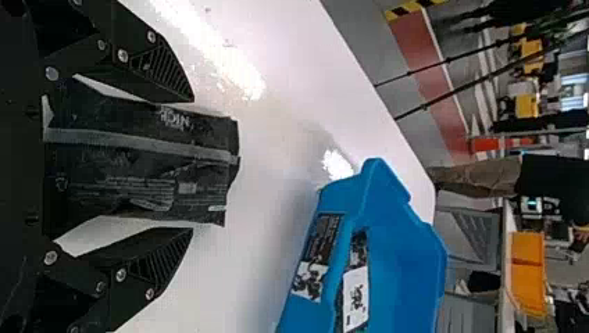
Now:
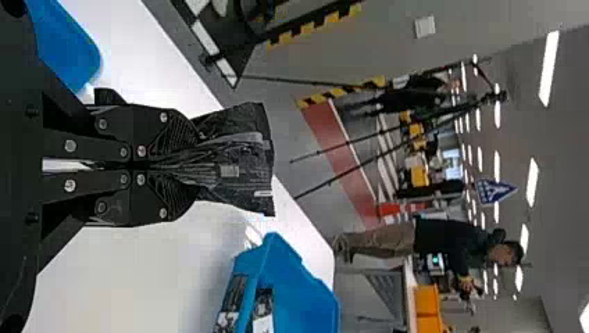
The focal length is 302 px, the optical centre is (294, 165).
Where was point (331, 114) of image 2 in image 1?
[424, 28]
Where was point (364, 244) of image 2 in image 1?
[454, 180]
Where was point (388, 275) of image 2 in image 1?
[482, 216]
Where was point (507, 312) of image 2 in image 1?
out of view
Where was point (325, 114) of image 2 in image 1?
[417, 29]
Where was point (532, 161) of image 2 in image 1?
out of view
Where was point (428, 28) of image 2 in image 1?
out of view
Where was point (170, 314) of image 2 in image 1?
[234, 261]
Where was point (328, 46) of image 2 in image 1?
out of view
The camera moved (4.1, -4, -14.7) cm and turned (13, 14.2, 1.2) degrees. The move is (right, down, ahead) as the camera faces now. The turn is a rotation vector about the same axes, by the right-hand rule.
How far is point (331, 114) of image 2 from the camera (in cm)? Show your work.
Match in image 1: (424, 28)
Lens distortion: small
Corrected for the turn = (424, 28) rotated by (-13, -14.2, -1.2) degrees = (335, 109)
Parallax in y = 109 - 114 = -5 px, too small to triangulate
Estimated depth ≈ 368.2 cm
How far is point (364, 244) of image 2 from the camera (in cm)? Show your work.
Match in image 1: (454, 180)
Lens distortion: small
Corrected for the turn = (454, 180) rotated by (-13, -14.2, -1.2) degrees = (372, 244)
Parallax in x = 372 - 364 = 8 px, too small to triangulate
Estimated depth ≈ 284.3 cm
